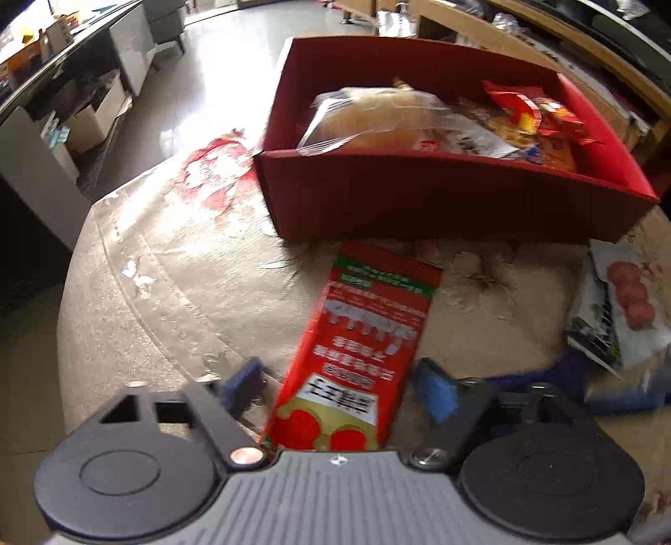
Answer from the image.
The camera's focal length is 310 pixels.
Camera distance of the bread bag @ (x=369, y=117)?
132 millimetres
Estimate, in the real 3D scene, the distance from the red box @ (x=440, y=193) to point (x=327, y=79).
177 millimetres
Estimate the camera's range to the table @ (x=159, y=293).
172 millimetres
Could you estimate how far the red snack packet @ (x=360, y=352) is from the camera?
152 millimetres
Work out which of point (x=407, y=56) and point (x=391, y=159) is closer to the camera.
point (x=391, y=159)
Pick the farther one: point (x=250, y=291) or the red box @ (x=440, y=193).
point (x=250, y=291)
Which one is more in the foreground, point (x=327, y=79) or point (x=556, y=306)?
point (x=556, y=306)
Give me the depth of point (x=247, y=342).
160 millimetres
